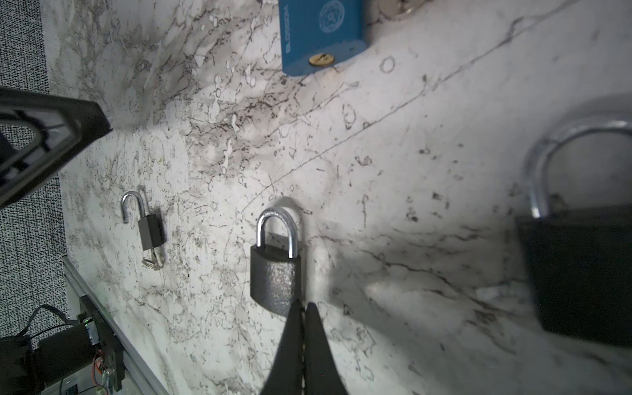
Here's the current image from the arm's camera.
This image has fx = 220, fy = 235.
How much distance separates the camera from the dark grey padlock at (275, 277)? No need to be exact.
0.11 m

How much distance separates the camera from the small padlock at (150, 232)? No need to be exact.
0.20 m

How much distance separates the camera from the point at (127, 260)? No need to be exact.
0.27 m

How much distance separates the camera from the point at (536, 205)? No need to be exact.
0.06 m

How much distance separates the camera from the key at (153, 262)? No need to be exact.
0.21 m

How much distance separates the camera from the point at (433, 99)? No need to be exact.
0.08 m

